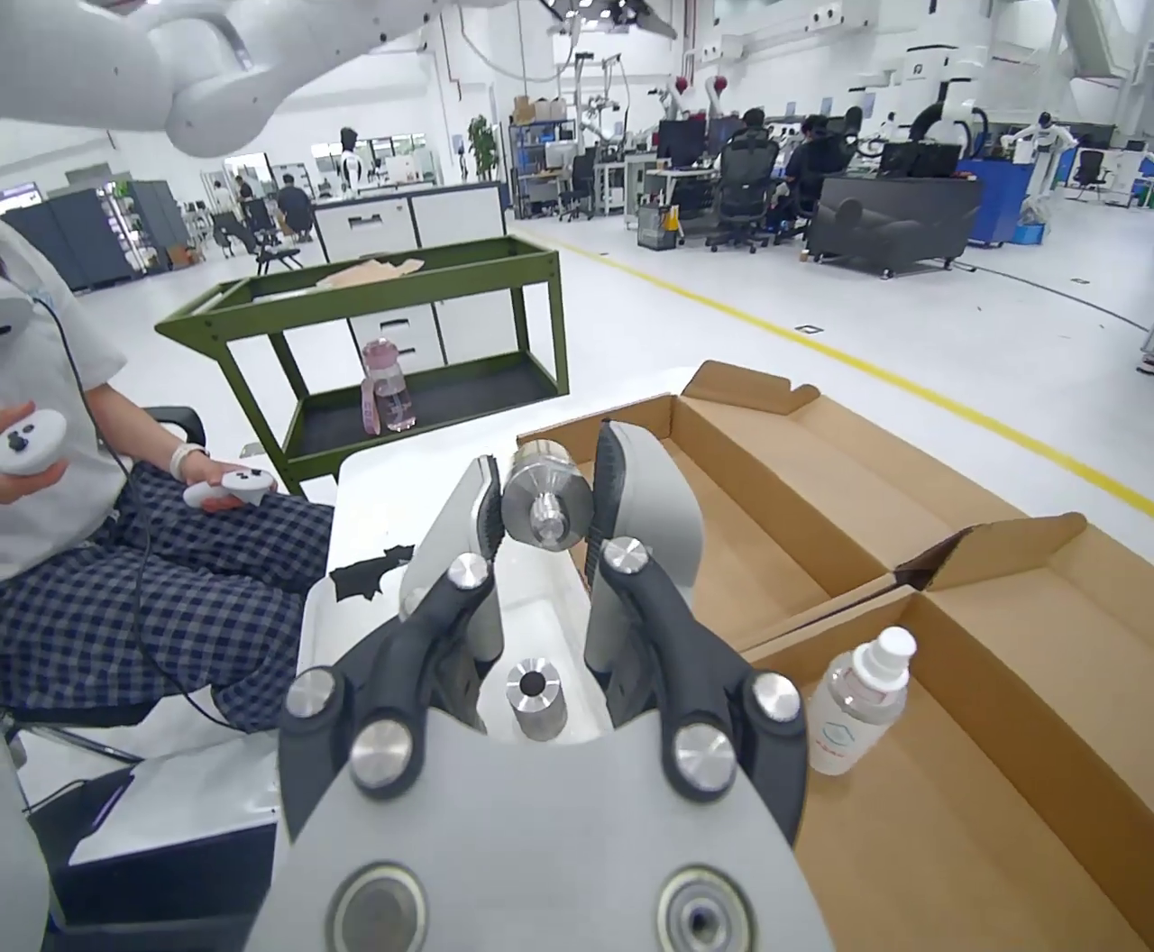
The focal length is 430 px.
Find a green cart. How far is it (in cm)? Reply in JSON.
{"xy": [379, 297], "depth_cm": 79.5}
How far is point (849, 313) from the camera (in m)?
2.60
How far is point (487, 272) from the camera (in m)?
0.83
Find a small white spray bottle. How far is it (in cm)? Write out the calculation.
Location: (853, 713)
Endpoints: (826, 670), (890, 726)
Size in the image = √((890 − 826)² + (726 − 670)²) = 85 px
Actual size ≈ 4.1 cm
Distance = focal length × actual size ÷ size in the image = 430 × 4.1 ÷ 85 = 20.7 cm
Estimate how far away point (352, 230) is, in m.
1.74
